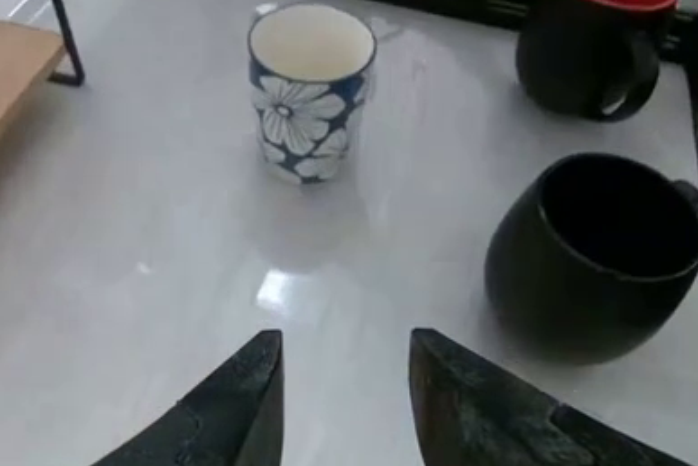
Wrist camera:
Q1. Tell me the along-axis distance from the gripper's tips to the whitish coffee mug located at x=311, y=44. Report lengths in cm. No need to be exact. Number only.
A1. 31

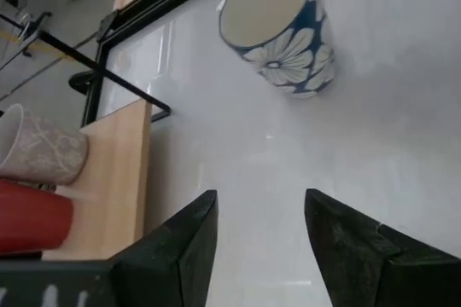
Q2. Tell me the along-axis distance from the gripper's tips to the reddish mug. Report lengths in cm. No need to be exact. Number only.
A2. 18

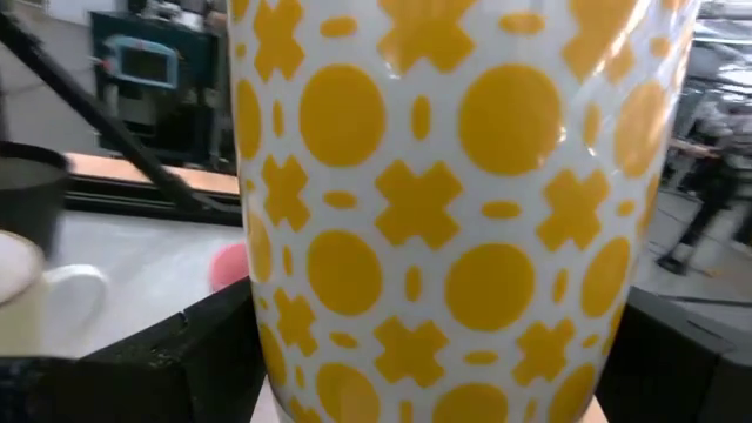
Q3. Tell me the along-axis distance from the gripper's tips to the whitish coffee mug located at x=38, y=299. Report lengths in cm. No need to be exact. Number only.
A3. 10

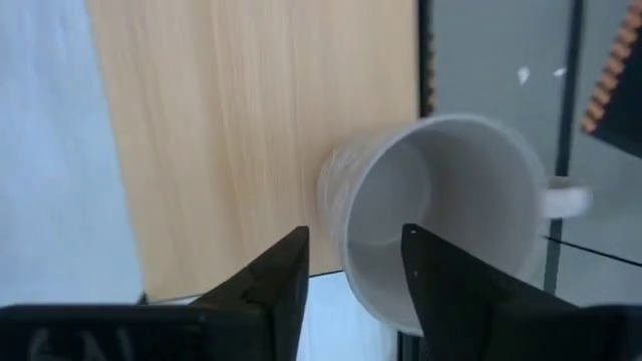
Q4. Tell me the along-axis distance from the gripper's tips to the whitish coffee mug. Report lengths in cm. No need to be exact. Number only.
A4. 10

